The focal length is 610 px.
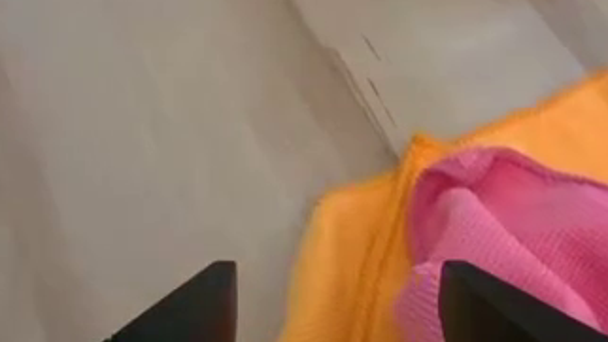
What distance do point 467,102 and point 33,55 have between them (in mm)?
178

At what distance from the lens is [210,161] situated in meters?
0.23

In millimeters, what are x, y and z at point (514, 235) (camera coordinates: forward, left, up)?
(190, -65, -20)

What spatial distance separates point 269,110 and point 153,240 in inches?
2.76

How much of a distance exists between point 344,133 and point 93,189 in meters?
0.10

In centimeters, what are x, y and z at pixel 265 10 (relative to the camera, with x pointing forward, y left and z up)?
(27.1, 1.7, 7.0)

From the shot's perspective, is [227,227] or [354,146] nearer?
[227,227]

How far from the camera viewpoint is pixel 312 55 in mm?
262

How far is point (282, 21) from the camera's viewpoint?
269 mm

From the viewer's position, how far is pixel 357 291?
197 mm

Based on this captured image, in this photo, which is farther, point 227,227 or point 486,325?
point 227,227

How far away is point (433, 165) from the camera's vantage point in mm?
218

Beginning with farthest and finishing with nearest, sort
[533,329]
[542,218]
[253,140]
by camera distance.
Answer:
[253,140] > [542,218] > [533,329]

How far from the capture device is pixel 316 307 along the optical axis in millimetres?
185

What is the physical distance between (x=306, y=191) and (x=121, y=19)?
0.356 feet

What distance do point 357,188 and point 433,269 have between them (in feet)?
0.21

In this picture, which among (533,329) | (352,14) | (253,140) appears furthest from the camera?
(352,14)

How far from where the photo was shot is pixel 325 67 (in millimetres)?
259

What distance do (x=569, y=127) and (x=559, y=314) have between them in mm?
196

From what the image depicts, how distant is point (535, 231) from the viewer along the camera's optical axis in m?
0.19

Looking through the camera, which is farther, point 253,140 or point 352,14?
point 352,14

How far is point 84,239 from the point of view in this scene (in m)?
0.20

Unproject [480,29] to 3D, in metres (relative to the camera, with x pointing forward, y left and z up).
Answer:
(0.287, -0.082, 0.066)
